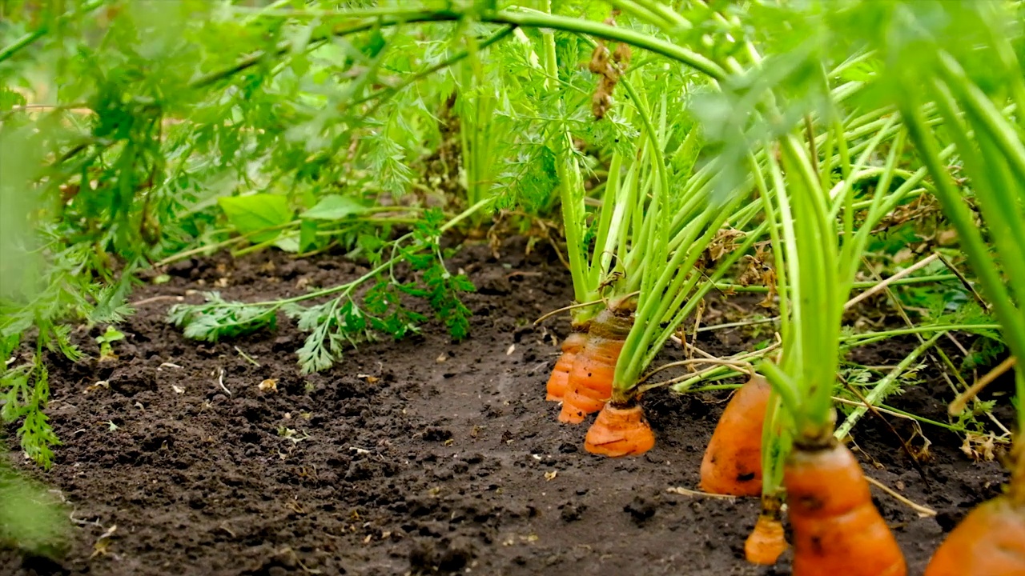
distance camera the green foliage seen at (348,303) 0.843 m
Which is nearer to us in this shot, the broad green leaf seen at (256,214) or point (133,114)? point (133,114)
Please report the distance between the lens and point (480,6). 0.553 m
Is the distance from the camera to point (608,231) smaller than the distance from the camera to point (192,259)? yep
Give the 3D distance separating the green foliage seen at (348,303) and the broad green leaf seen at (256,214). 0.189 m
